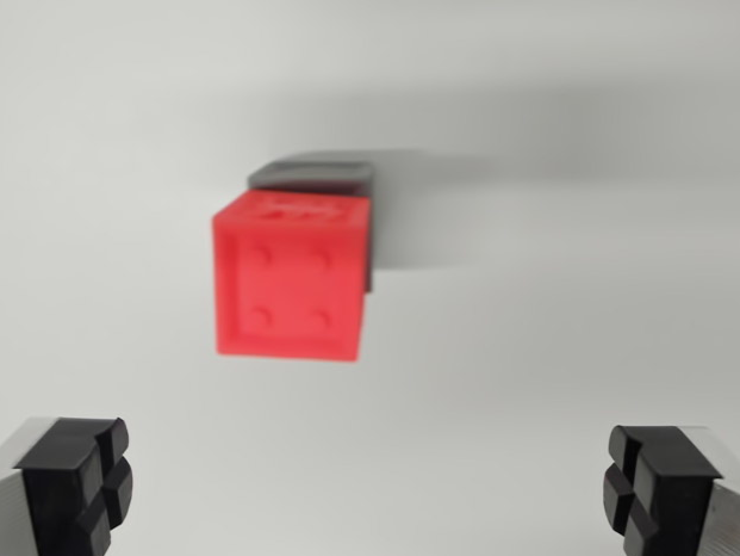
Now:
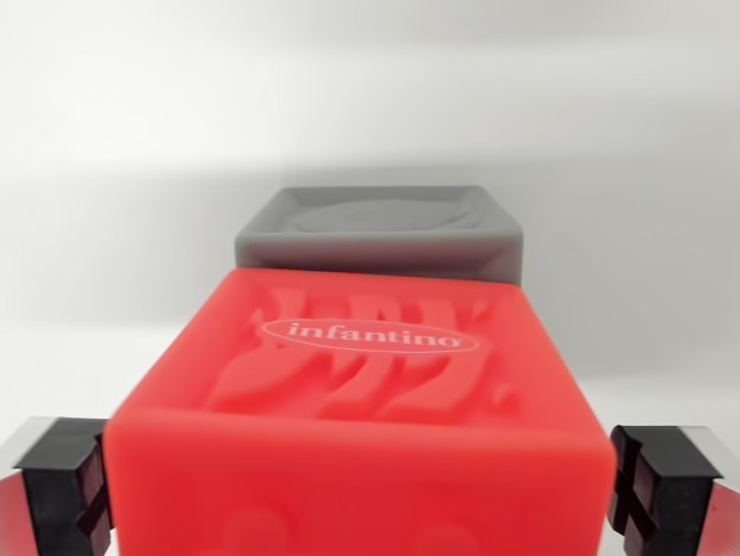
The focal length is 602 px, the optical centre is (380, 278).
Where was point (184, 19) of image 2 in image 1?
[222, 77]
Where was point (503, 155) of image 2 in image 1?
[383, 145]
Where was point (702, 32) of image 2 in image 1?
[477, 85]
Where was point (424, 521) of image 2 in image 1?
[309, 251]
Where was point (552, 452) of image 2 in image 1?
[347, 228]
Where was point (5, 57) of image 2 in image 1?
[131, 94]
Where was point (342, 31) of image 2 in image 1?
[300, 83]
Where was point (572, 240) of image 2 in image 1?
[421, 190]
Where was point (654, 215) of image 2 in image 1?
[462, 177]
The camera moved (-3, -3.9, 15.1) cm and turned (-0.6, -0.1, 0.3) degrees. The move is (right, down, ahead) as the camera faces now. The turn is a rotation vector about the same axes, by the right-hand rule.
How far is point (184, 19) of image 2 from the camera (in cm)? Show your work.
In image 1: (222, 77)
Lens distortion: small
Without the rotation = (222, 77) rotated by (0.6, 0.1, -0.3) degrees = (221, 71)
Parallax in y = 71 − 19 = 52 px
Pixels from centre = 71 − 278 = -207 px
Depth = (focal length × move down − pixels from centre × move ahead) / parallax = (602 × (-3.9) − (-207) × 15.1) / 52 = (-2347.8 − (-3125.7)) / 52 = 777.9 / 52 = 15.0 cm
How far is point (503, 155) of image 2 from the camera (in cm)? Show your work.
In image 1: (383, 145)
Lens distortion: small
Without the rotation = (383, 145) rotated by (0.6, 0.1, -0.3) degrees = (383, 138)
Parallax in x = 383 − 503 = -120 px
Pixels from centre = 383 − 380 = 3 px
Depth = (focal length × move right − pixels from centre × move ahead) / parallax = (602 × (-3) − 3 × 15.1) / (-120) = (-1806 − 45.3) / (-120) = -1851.3 / (-120) = 15.4 cm
